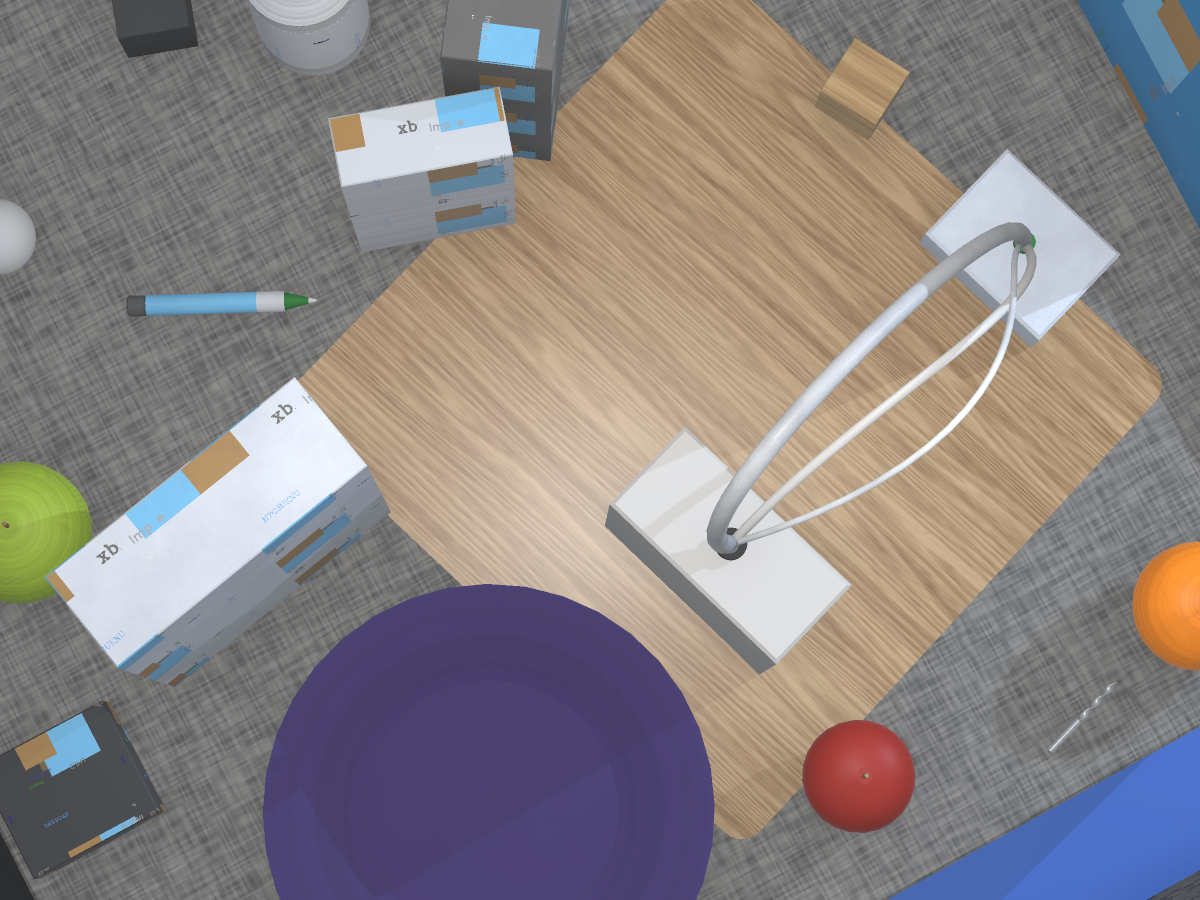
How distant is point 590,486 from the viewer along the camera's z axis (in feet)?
5.259

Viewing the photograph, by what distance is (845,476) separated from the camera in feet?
5.272

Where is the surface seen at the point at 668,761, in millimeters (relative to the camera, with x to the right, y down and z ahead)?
(39, 178, 1570)

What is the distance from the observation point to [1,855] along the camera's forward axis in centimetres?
198.6

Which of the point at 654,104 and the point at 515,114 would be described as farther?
the point at 654,104

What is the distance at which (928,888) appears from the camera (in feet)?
7.569

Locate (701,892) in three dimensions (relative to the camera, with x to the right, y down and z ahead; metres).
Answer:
(0.058, 0.254, 1.574)

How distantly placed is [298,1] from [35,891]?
0.526m

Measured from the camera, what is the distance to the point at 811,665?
1.592m

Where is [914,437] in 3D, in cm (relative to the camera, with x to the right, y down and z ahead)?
(18.5, -0.7, 161.1)

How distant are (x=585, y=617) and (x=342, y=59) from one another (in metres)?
0.359

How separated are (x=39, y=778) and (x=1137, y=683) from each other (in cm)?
63.2

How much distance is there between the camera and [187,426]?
160.3 cm

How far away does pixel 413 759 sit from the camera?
1.576 metres

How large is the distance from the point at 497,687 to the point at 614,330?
221 millimetres

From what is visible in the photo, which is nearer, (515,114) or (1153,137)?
(515,114)

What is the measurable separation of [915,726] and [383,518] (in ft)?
1.088

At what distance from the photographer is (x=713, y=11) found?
1642 mm

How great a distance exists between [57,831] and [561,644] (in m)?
0.303

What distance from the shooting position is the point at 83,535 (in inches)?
60.75
